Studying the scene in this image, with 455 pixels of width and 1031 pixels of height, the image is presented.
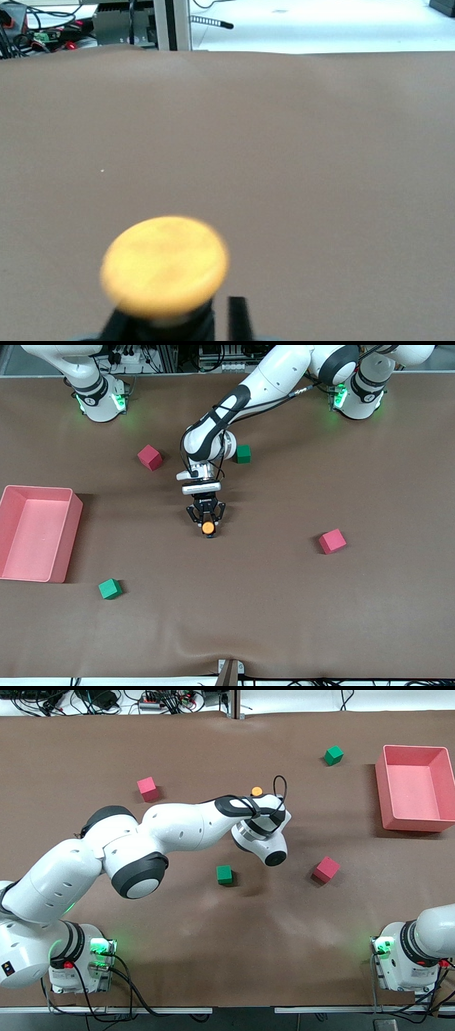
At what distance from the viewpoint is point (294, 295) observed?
0.655ft

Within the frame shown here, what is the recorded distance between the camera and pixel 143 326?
11.4 centimetres

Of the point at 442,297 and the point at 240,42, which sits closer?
the point at 442,297

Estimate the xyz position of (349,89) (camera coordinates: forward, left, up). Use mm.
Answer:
(424, -126, 84)

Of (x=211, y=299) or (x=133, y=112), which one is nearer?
(x=211, y=299)

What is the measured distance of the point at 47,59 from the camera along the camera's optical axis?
547mm

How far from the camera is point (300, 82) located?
1.459 ft

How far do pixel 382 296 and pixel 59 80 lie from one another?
0.433 m

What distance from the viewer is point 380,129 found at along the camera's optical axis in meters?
0.347

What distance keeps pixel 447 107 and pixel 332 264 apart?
0.813 feet

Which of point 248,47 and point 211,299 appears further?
point 248,47

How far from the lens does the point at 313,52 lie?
1.865 feet

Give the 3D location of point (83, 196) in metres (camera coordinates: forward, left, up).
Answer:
(0.274, 0.102, -0.018)

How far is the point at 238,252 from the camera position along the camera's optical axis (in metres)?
0.226

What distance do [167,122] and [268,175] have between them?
0.126 meters

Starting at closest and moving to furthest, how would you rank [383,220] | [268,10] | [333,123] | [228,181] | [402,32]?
[383,220], [228,181], [333,123], [402,32], [268,10]

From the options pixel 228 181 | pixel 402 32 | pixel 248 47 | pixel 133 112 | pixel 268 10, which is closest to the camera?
pixel 228 181

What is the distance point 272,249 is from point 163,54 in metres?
0.390

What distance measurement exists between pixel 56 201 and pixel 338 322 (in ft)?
0.644

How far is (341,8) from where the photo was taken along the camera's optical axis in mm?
805

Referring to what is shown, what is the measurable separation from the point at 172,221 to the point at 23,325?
0.115m

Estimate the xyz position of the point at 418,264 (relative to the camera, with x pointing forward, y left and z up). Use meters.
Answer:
(0.216, -0.103, -0.051)

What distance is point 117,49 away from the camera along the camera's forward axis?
574 mm
